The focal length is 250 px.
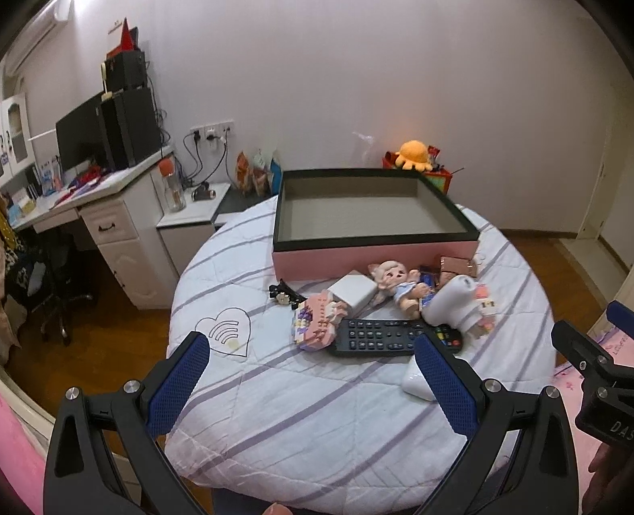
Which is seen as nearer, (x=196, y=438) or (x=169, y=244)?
(x=196, y=438)

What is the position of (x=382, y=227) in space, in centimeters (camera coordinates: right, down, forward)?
(10.8, -4.8, 39.4)

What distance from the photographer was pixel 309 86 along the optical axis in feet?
3.25

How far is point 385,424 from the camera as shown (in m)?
0.17

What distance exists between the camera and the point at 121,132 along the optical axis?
0.72m

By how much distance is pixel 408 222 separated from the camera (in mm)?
407

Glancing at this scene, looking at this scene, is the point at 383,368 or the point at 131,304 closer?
the point at 383,368

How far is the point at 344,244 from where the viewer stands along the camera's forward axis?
0.28 meters

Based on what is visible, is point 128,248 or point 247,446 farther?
point 128,248

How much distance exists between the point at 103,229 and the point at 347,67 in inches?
52.84

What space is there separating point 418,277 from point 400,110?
3.830ft

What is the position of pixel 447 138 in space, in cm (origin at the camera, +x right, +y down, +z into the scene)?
(74.9, -67.8, 115.4)

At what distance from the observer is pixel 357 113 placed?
3.554 ft

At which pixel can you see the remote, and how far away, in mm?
(390, 337), 230 mm

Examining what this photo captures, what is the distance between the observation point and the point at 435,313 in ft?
0.76

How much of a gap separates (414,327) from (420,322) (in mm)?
10

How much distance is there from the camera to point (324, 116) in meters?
1.09

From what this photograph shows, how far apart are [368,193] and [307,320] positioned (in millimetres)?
336
